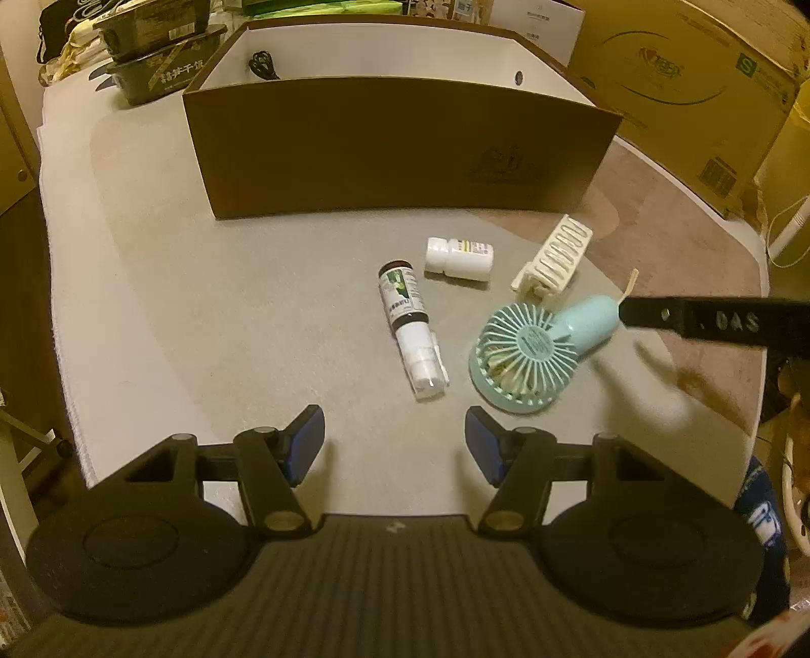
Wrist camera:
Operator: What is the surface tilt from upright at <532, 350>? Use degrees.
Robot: approximately 89°
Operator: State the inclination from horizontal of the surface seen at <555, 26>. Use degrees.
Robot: approximately 89°
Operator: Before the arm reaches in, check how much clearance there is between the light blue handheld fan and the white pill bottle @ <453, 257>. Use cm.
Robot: approximately 3.8 cm
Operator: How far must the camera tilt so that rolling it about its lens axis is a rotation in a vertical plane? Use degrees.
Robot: approximately 58°
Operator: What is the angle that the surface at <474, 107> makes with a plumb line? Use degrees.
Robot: approximately 1°
